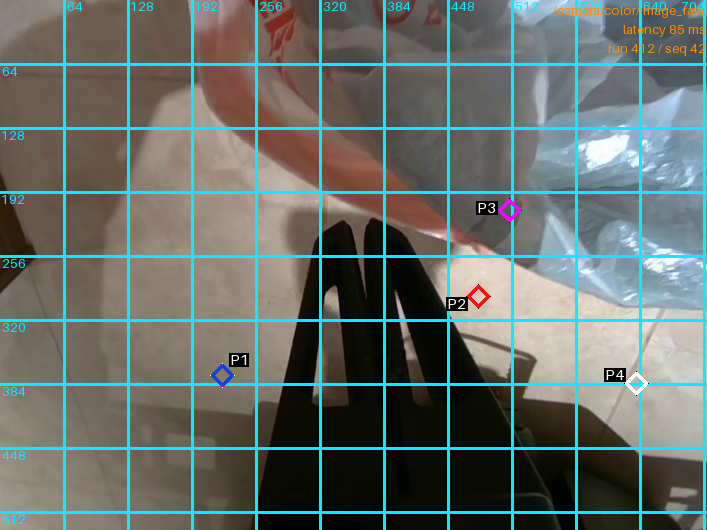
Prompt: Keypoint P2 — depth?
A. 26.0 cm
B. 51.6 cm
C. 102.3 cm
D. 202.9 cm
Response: B

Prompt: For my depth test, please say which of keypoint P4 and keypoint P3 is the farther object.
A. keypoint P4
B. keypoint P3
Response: A

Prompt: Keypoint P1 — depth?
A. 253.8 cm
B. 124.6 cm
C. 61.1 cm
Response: C

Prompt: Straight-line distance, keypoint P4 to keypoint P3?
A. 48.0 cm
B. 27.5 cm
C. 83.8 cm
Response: A

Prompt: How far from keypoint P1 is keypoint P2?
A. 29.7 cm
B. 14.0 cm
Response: A

